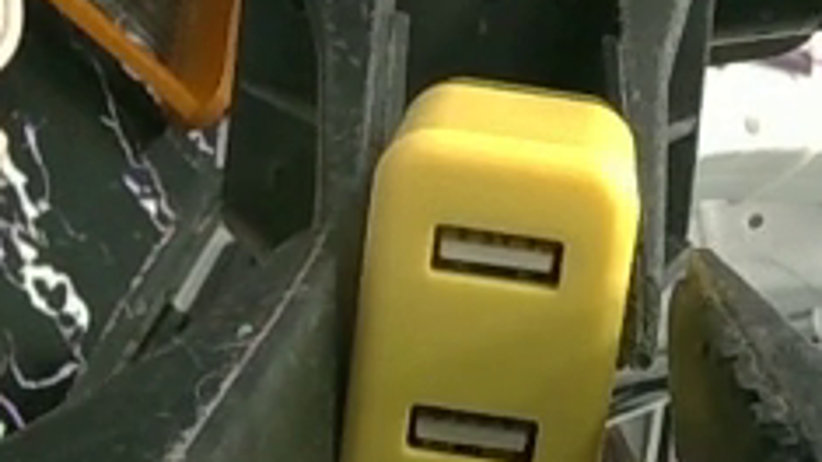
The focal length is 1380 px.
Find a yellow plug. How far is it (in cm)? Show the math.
Position in the image: (501, 218)
Opposite edges: (361, 292), (621, 330)
Size in pixels = sqrt((621 - 361)^2 + (330 - 292)^2) = 263 px
True size ≈ 2.5 cm
Depth = focal length * true size / size in pixels = 1380 * 2.5 / 263 = 13.1 cm
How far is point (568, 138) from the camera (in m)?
0.134
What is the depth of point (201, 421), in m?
0.087
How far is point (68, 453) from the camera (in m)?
0.081
